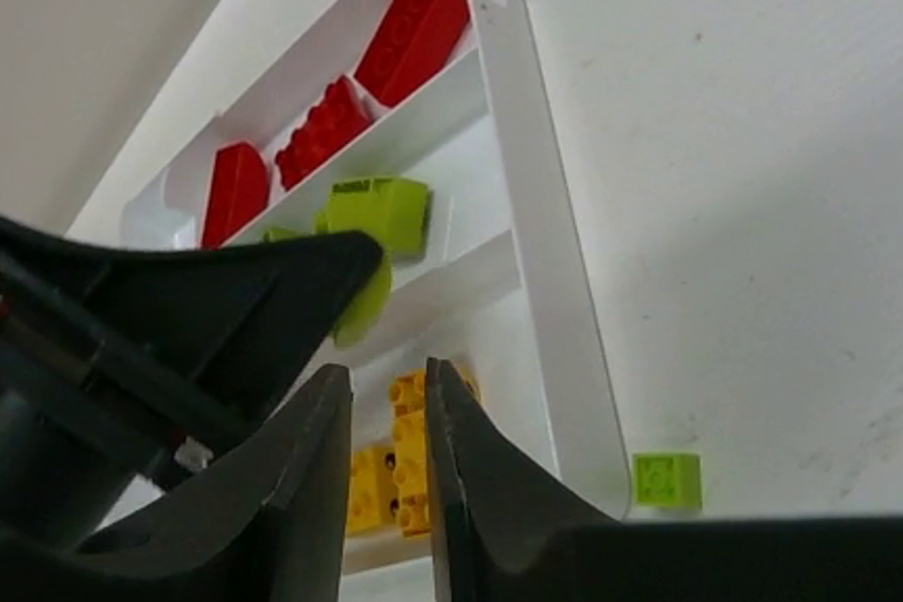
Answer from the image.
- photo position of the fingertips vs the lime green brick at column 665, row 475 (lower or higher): Higher
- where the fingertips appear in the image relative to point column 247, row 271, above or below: Below
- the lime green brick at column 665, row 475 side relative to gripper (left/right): Right
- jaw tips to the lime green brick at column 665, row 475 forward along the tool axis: 1.2 inches
